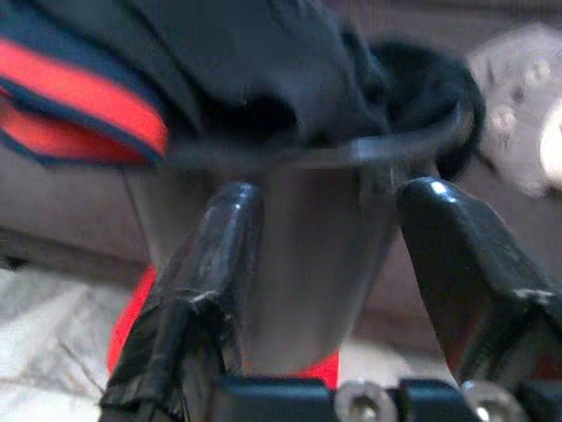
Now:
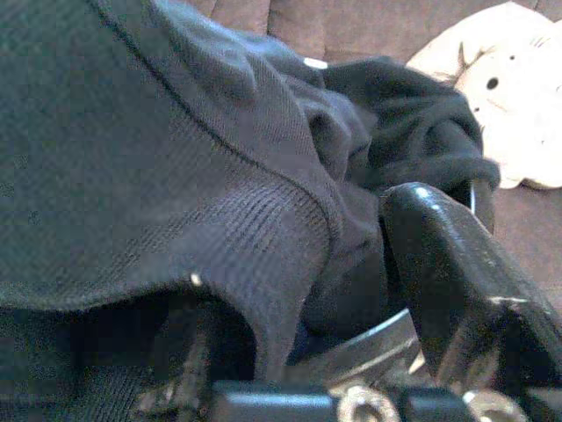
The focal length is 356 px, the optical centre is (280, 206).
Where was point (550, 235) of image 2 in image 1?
out of view
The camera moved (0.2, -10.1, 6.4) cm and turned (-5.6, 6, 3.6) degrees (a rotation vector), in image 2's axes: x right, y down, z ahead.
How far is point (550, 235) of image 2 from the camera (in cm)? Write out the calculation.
Same point in image 1: out of view, so can't triangulate
Depth ≈ 62.4 cm
